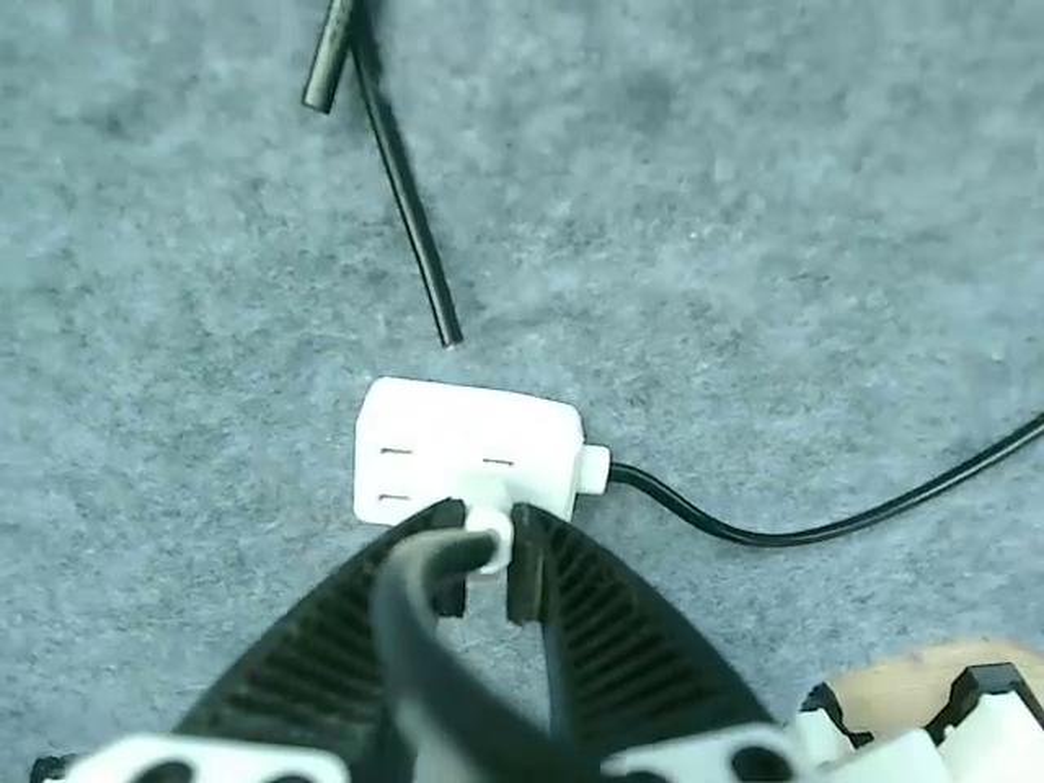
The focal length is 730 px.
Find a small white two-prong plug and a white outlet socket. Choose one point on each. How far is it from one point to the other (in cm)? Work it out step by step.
Small white two-prong plug: at (486, 524), depth ≈ 12.7 cm
White outlet socket: at (468, 454), depth ≈ 15.7 cm
Gap in the image plane ≈ 1.1 cm
Depth gap = 15.7 - 12.7 = 3.0 cm
Total distance = √(gap in the image plane² + depth gap²) = √(1.1² + 3.0²) = 3.2 cm
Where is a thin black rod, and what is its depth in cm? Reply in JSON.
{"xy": [400, 190], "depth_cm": 14.7}
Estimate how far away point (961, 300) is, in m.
0.162
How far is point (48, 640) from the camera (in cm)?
20.1
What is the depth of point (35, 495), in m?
0.182
